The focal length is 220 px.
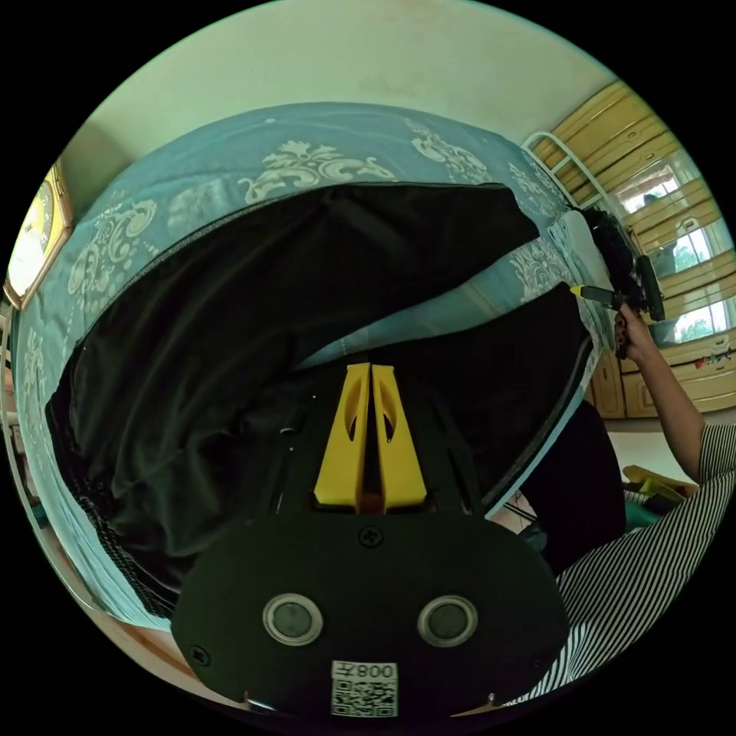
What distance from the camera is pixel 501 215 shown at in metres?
0.277

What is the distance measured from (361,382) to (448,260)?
210mm

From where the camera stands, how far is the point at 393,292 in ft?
0.677

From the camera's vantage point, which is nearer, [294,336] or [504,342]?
[294,336]

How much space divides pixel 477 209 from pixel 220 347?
0.391 metres

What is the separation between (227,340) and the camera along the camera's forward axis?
15.4 cm

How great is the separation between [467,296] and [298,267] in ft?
0.629

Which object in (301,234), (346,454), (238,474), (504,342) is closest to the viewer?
(346,454)

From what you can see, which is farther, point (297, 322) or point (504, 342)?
point (504, 342)

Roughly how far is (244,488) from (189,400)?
0.085m

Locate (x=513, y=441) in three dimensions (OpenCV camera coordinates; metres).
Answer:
(0.169, 0.081, 0.218)

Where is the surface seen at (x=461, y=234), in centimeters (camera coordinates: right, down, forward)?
(12.2, -18.7, 24.1)

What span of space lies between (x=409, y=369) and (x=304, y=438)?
0.136 metres

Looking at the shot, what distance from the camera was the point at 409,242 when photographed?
0.716 feet

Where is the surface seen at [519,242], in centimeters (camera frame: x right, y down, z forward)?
(26.3, -23.4, 28.8)

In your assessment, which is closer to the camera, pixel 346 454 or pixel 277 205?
pixel 346 454

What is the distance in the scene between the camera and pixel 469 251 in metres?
0.242

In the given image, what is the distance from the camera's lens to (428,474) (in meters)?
0.067

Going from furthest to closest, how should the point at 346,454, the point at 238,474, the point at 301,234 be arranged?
the point at 301,234 → the point at 238,474 → the point at 346,454

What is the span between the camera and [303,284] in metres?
0.181

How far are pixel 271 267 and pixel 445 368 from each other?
19.3 centimetres

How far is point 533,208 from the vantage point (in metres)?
0.355

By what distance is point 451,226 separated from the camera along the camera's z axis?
9.35 inches
